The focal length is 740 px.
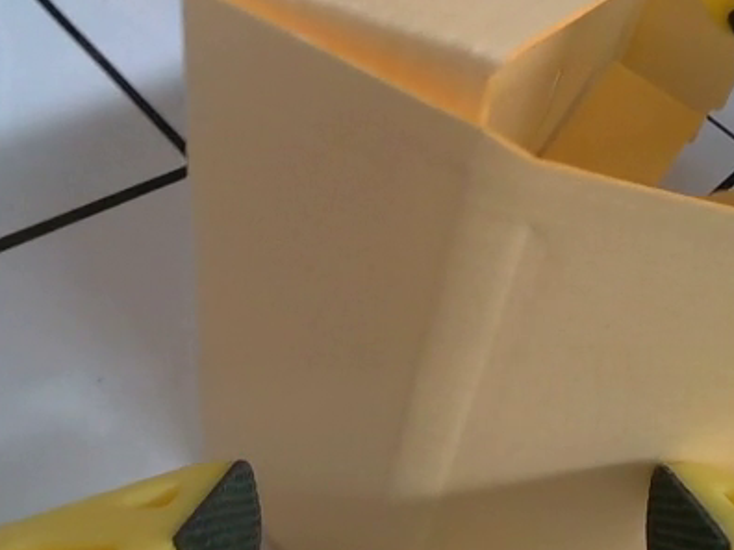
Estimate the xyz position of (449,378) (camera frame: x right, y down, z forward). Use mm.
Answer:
(10, 12, 88)

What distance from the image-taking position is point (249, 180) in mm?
92

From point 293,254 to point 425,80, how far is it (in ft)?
0.107

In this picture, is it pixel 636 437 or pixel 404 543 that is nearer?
pixel 636 437

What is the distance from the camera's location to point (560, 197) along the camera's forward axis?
0.220ft

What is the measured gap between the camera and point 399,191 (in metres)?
0.077

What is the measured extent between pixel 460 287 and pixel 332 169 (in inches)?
0.76

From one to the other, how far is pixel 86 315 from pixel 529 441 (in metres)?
0.114

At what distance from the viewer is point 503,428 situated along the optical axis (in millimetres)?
91

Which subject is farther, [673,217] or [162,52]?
[162,52]

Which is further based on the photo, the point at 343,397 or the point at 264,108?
the point at 343,397

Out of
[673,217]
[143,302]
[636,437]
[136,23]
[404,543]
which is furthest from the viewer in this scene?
[136,23]

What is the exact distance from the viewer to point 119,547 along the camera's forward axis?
7.4 cm

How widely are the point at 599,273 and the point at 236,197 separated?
47mm

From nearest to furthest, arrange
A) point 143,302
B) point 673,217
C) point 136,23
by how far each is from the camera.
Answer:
point 673,217
point 143,302
point 136,23

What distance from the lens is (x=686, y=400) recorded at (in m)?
0.081

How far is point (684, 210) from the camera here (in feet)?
0.211

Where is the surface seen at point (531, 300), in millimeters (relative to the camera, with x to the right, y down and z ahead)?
(17, 3, 76)

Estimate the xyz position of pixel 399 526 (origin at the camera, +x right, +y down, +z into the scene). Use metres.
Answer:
(0.005, 0.038, 0.114)

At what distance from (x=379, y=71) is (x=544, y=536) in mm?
70

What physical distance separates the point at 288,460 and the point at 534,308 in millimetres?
63

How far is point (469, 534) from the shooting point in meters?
0.109

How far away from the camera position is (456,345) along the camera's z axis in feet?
0.275
